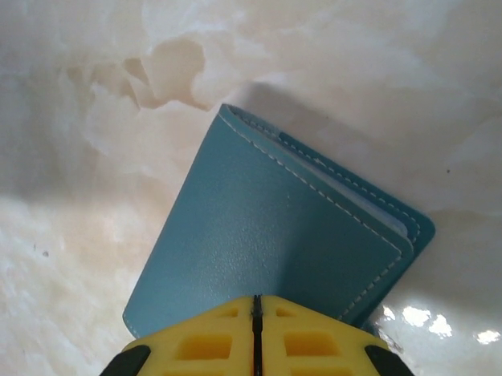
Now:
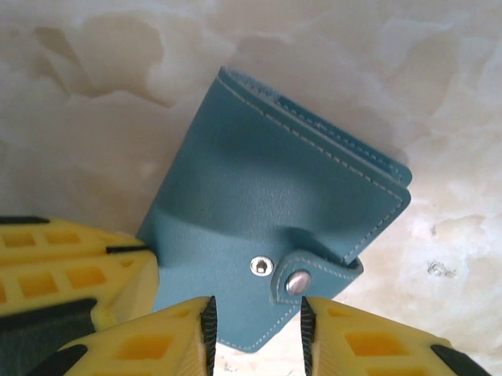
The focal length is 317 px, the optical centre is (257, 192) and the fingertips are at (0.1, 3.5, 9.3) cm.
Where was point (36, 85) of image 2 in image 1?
[120, 103]
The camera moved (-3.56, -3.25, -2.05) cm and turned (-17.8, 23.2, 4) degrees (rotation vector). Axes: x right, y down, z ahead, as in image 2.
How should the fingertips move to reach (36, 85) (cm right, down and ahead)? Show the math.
Same point in image 1: (120, 103)
Lens distortion: small
Corrected for the turn = (120, 103) rotated by (17.8, -23.2, -4) degrees = (-148, -60)
Disparity in x = -148 - 36 = -184 px
Pixels from centre = -148 - 257 = -405 px
Depth = (focal length × move right - pixels from centre × move ahead) / disparity = (317 × (-3.56) - (-405) × (-2.05)) / (-184) = (-1128.52 - 830.25) / (-184) = -1958.77 / (-184) = 10.6 cm
Right of the camera ≈ -7.5 cm
Down from the camera ≈ -3.7 cm
Offset = (right, down, depth) - fingertips = (-7.5, -3.7, 10.6) - (0.1, 3.5, 9.3) = (-7.6, -7.2, 1.3) cm
Would the fingertips close on that exact spot? no
